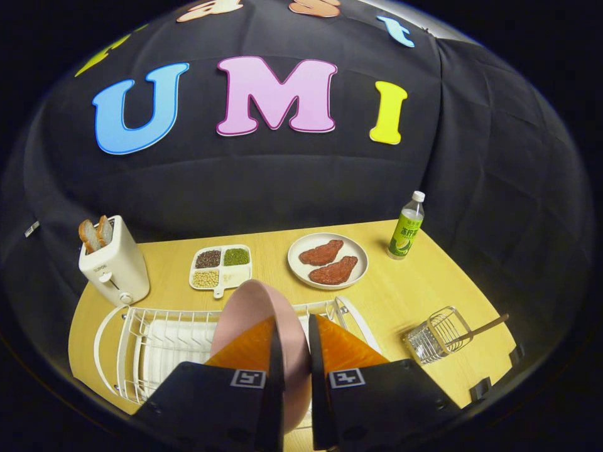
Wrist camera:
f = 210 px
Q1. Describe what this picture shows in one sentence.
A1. A gripper with orange-padded fingers holds a pink dish above a white rack on a light wooden table, which also has a toaster with bread, a divided tray of food, a plate of meat, a green-labelled bottle and a metal basket, in front of a black curtain with colourful letters.

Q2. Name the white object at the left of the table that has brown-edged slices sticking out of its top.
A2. A toaster

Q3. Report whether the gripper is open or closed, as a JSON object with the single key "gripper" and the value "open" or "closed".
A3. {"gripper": "closed"}

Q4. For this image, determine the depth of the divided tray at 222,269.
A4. Somewhere near 17.7 inches.

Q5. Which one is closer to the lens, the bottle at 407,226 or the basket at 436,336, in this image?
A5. Going with the basket.

